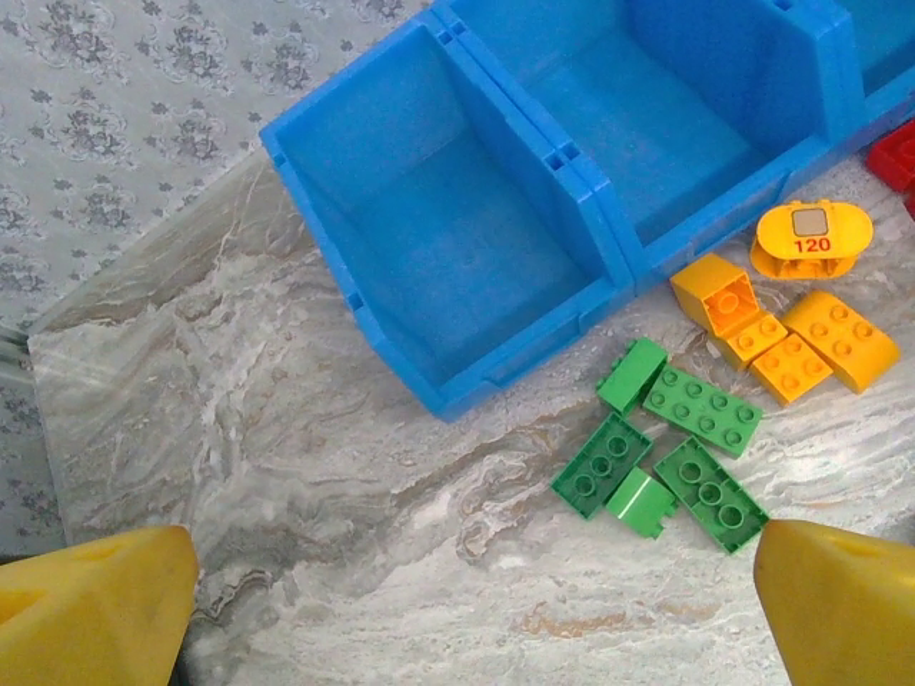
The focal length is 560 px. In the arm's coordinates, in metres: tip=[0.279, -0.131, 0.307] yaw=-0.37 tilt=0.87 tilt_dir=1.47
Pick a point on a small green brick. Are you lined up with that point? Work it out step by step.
Small green brick: at (691, 403)
Going straight down, the gripper lands at: (612, 563)
Error right in the picture ≈ 0.057 m
Error up in the picture ≈ 0.093 m
Picture right, in the arm's axes = (cos(yaw), sin(yaw)) = (cos(-0.37), sin(-0.37)) = (0.932, -0.362)
Picture up, in the arm's axes = (-sin(yaw), cos(yaw)) = (0.362, 0.932)
Move = error right * picture right + error up * picture up = 0.057 * (0.932, -0.362) + 0.093 * (0.362, 0.932) = (0.087, 0.066) m
New position = tip + move = (0.279, -0.131) + (0.087, 0.066) = (0.366, -0.065) m
Length of the move = sqrt(0.087^2 + 0.066^2) = 0.109 m
Lined up (within 0.02 m)? 0.109 >= 0.02, so no
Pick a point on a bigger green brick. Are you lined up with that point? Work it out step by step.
Bigger green brick: at (634, 372)
Going straight down, the gripper lands at: (612, 563)
Error right in the picture ≈ 0.026 m
Error up in the picture ≈ 0.112 m
Picture right, in the arm's axes = (cos(yaw), sin(yaw)) = (cos(-0.37), sin(-0.37)) = (0.932, -0.362)
Picture up, in the arm's axes = (-sin(yaw), cos(yaw)) = (0.362, 0.932)
Move = error right * picture right + error up * picture up = 0.026 * (0.932, -0.362) + 0.112 * (0.362, 0.932) = (0.065, 0.095) m
New position = tip + move = (0.279, -0.131) + (0.065, 0.095) = (0.344, -0.036) m
Length of the move = sqrt(0.065^2 + 0.095^2) = 0.115 m
Lined up (within 0.02 m)? 0.115 >= 0.02, so no
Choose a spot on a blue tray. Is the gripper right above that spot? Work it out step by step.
Blue tray: at (659, 150)
Going straight down, the gripper lands at: (612, 563)
Error right in the picture ≈ 0.063 m
Error up in the picture ≈ 0.293 m
Picture right, in the arm's axes = (cos(yaw), sin(yaw)) = (cos(-0.37), sin(-0.37)) = (0.932, -0.362)
Picture up, in the arm's axes = (-sin(yaw), cos(yaw)) = (0.362, 0.932)
Move = error right * picture right + error up * picture up = 0.063 * (0.932, -0.362) + 0.293 * (0.362, 0.932) = (0.165, 0.250) m
New position = tip + move = (0.279, -0.131) + (0.165, 0.250) = (0.444, 0.119) m
Length of the move = sqrt(0.165^2 + 0.250^2) = 0.300 m
Lined up (within 0.02 m)? 0.300 >= 0.02, so no
